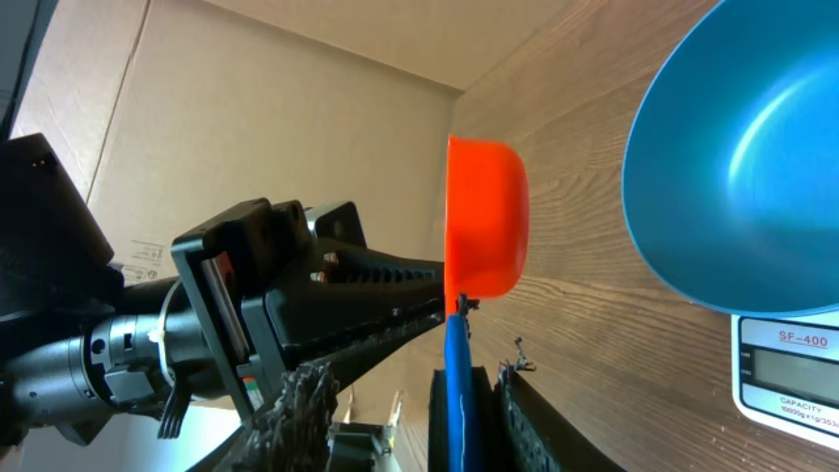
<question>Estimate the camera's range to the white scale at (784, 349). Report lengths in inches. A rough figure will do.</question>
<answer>The white scale at (784, 349) sits about 9 in away.</answer>
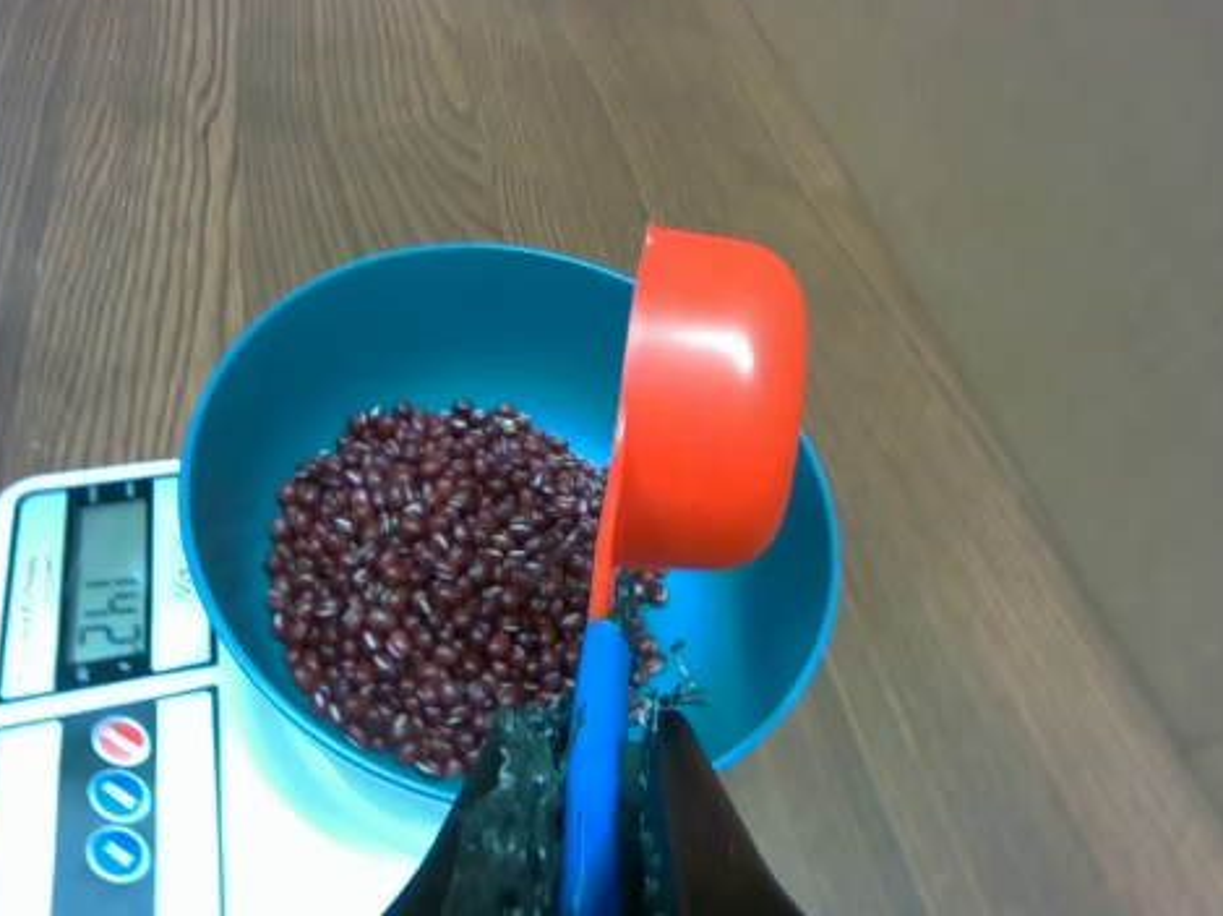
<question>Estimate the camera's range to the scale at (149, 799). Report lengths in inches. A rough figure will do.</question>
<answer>The scale at (149, 799) sits about 9 in away.</answer>
